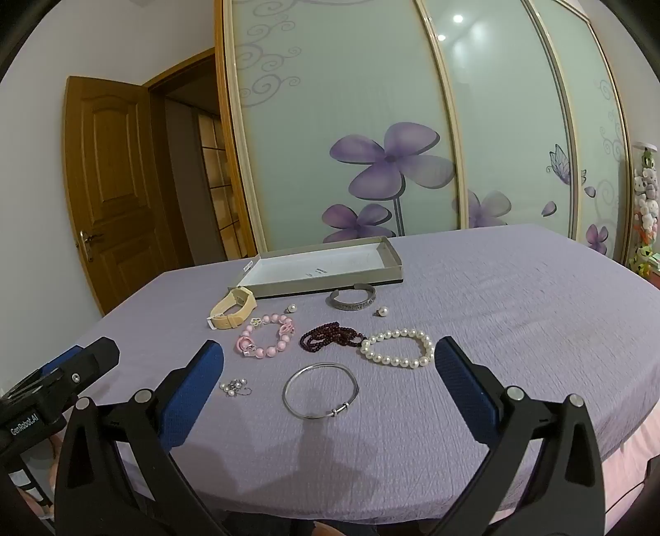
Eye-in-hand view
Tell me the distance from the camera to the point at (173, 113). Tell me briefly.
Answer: Somewhere near 1.74 m.
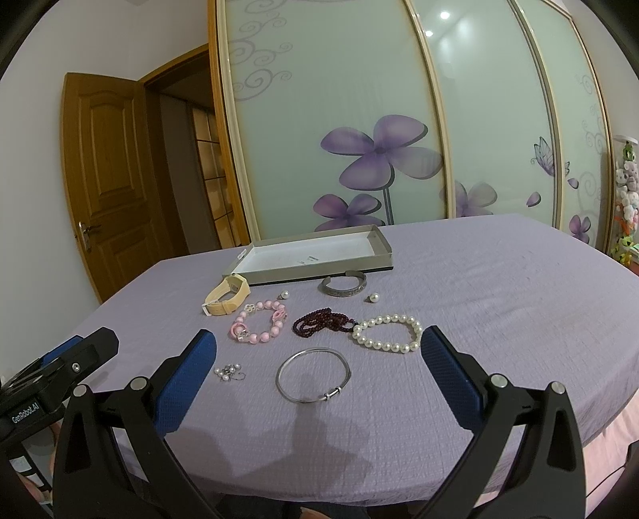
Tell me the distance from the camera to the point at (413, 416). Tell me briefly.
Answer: Somewhere near 0.15 m.
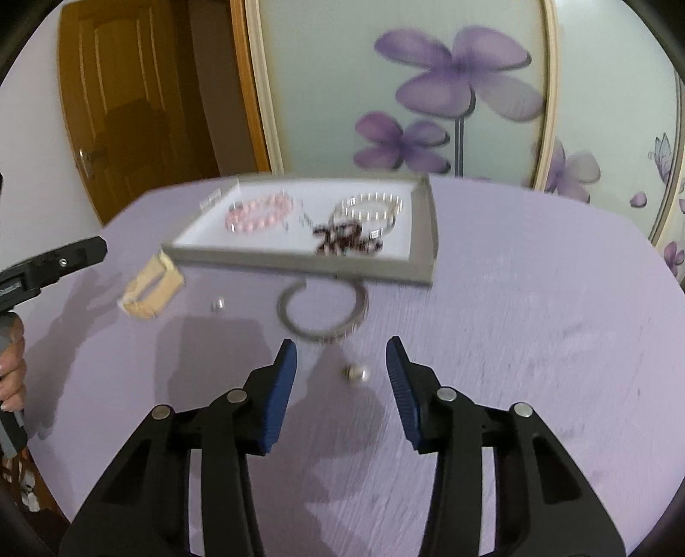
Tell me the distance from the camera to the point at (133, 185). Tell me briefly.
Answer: Somewhere near 1.05 m.
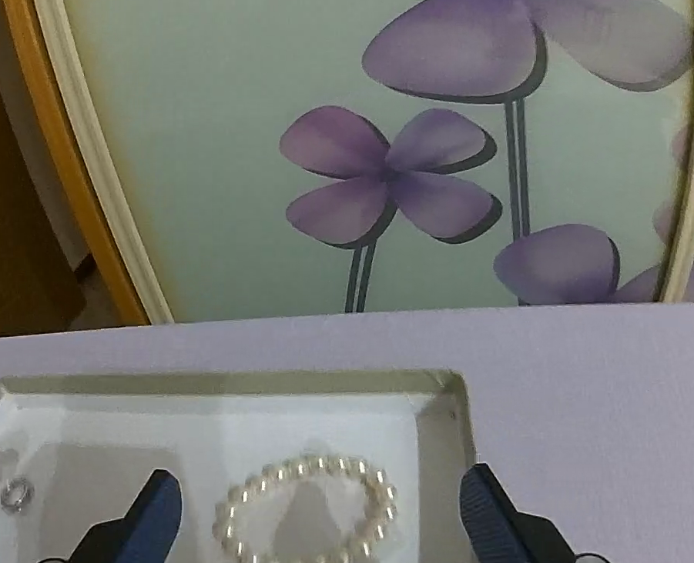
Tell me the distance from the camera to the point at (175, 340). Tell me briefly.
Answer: Somewhere near 0.31 m.
